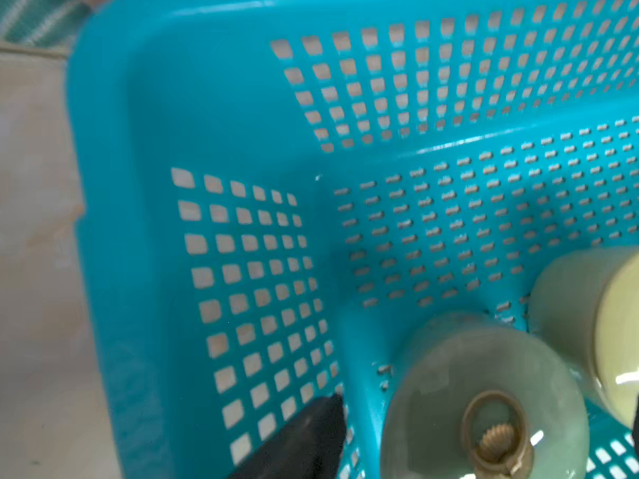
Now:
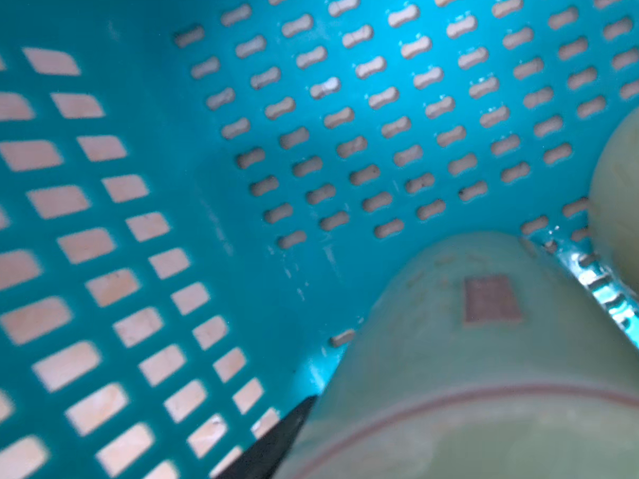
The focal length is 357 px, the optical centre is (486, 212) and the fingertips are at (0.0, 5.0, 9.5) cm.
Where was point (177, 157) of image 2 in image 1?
[324, 250]
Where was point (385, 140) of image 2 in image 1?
[431, 253]
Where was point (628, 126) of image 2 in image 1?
[551, 260]
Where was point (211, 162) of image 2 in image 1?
[338, 254]
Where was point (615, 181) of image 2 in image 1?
[544, 289]
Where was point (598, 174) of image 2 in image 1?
[536, 284]
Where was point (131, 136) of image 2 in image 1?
[309, 237]
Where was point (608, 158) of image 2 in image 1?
[542, 278]
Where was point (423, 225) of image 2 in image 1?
[443, 301]
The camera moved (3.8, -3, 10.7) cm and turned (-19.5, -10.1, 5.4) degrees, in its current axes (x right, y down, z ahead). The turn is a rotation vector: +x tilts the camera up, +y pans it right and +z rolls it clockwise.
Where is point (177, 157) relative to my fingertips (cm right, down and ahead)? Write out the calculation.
In image 1: (324, 250)
Lens distortion: small
With the camera's turn undone = (324, 250) rotated by (19.5, 10.1, -5.4) degrees = (392, 140)
Parallax in x = 392 - 177 = 215 px
Pixels from centre = 392 - 486 = -94 px
Depth = (focal length · move right - pixels from centre · move ahead) / parallax = (357 · 3.8 - (-94) · 10.7) / 215 = (1356.6 - (-1005.8)) / 215 = 2362.4 / 215 = 11.0 cm
Right of the camera = (x - centre x) · depth / focal length = (177 - 486) · 11.0 / 357 = -9.5 cm
Down from the camera = (y - centre y) · depth / focal length = (157 - 212) · 11.0 / 357 = -1.7 cm
From the fingertips = (right, down, depth) - fingertips = (-9.5, -1.7, 11.0) - (0.0, 5.0, 9.5) = (-9.5, -6.7, 1.5) cm
Would the fingertips close on that exact spot? no
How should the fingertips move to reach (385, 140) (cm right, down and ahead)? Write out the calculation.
In image 1: (431, 253)
Lens distortion: small
With the camera's turn undone = (431, 253) rotated by (19.5, 10.1, -5.4) degrees = (493, 132)
Parallax in x = 493 - 385 = 108 px
Pixels from centre = 493 - 486 = 7 px
Depth = (focal length · move right - pixels from centre · move ahead) / parallax = (357 · 3.8 - 7 · 10.7) / 108 = (1356.6 - 74.9) / 108 = 1281.7 / 108 = 11.9 cm
Right of the camera = (x - centre x) · depth / focal length = (385 - 486) · 11.9 / 357 = -3.4 cm
Down from the camera = (y - centre y) · depth / focal length = (140 - 212) · 11.9 / 357 = -2.4 cm
From the fingertips = (right, down, depth) - fingertips = (-3.4, -2.4, 11.9) - (0.0, 5.0, 9.5) = (-3.4, -7.4, 2.4) cm
Would the fingertips close on that exact spot? no
